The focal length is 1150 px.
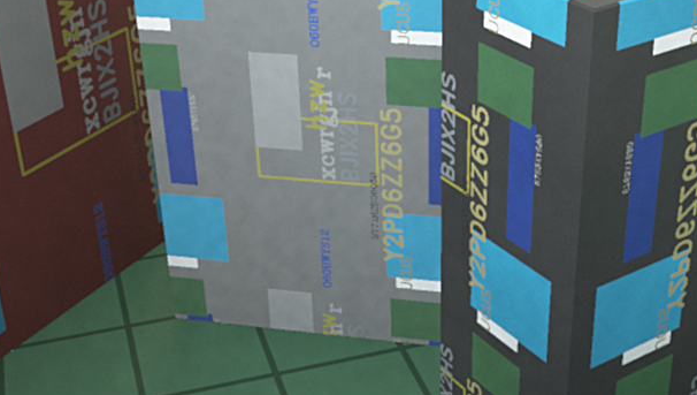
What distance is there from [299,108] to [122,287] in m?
0.149

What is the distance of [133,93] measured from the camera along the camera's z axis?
53.5 cm

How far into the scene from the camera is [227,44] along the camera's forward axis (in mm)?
449

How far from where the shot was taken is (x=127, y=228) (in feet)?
1.816

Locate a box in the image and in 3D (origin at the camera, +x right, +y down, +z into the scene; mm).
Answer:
[586,184], at (71, -4, 343)

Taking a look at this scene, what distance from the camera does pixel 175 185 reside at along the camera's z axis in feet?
1.598

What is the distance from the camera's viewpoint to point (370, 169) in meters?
0.462

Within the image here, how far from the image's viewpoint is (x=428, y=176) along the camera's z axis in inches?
18.00

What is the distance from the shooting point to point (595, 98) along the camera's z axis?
33.0 centimetres

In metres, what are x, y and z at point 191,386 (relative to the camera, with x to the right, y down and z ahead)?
(-0.065, 0.078, 0.480)

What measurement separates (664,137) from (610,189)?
2.4 centimetres

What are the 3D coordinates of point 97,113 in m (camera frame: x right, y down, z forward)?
(-0.113, -0.038, 0.517)

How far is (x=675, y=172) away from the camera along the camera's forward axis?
36.5cm
